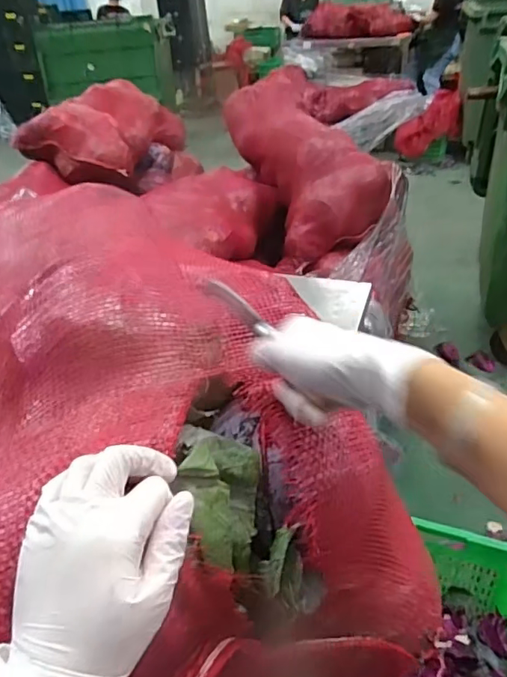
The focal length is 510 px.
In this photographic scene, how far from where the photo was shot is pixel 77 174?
178.4 centimetres

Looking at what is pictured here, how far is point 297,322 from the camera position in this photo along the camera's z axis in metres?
0.392

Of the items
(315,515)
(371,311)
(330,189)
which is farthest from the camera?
(330,189)

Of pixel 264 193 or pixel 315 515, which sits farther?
pixel 264 193

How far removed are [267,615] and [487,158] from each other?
7.099 feet

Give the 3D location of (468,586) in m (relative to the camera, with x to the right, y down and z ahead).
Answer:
(0.503, 0.580, 1.199)

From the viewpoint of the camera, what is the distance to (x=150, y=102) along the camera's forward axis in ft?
6.734

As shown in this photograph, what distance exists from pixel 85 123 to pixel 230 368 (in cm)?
162.4

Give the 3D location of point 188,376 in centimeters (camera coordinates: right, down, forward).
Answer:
(-5.1, 3.0, 40.1)

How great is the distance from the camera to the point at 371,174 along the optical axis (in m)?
1.511

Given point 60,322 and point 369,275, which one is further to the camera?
point 369,275

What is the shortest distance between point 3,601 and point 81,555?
65mm

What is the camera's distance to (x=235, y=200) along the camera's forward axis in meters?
1.640

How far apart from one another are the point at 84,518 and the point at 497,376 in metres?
1.863

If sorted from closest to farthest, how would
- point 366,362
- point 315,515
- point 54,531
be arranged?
point 54,531 < point 366,362 < point 315,515

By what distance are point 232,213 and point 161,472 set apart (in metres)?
1.427

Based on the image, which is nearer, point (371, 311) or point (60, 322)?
point (60, 322)

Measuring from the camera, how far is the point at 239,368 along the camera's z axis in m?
0.422

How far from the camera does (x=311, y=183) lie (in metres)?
1.568

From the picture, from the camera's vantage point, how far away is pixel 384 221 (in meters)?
1.555

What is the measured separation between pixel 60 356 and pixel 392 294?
132.2 cm

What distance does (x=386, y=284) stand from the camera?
1.550 m

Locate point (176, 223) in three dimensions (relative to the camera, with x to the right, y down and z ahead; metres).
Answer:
(-0.212, -0.314, 1.400)
